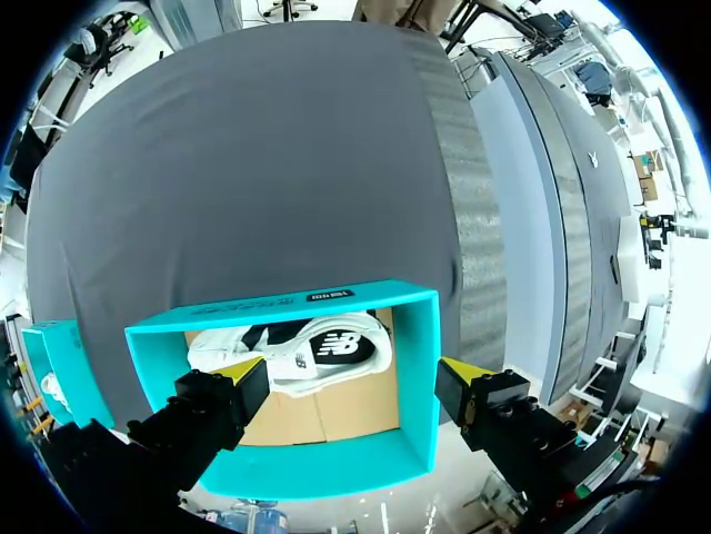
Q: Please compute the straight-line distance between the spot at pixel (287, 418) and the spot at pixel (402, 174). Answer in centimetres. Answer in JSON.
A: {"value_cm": 46.7}
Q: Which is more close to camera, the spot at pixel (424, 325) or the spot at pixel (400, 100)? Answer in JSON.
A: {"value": "spot at pixel (424, 325)"}
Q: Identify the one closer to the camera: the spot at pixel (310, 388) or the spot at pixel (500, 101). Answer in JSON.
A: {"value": "spot at pixel (310, 388)"}
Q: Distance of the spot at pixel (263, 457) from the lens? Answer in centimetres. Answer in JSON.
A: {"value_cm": 30.4}
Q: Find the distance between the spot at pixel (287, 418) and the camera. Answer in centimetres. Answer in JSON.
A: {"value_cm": 34.4}
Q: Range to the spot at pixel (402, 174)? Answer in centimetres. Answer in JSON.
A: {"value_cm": 36.4}
